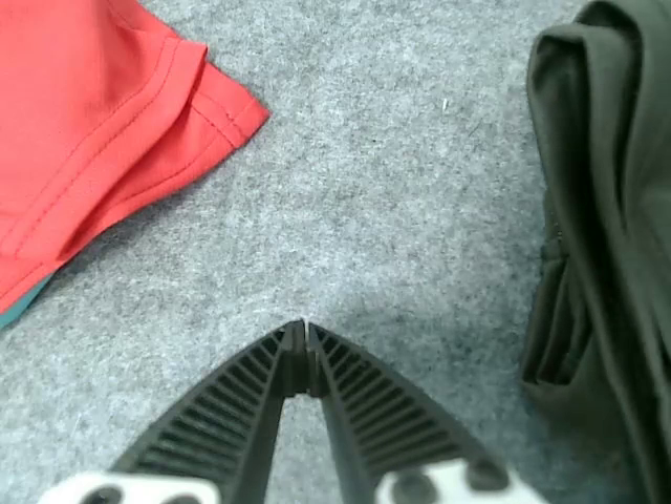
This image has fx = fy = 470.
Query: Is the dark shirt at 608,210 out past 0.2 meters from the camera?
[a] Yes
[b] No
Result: [b]
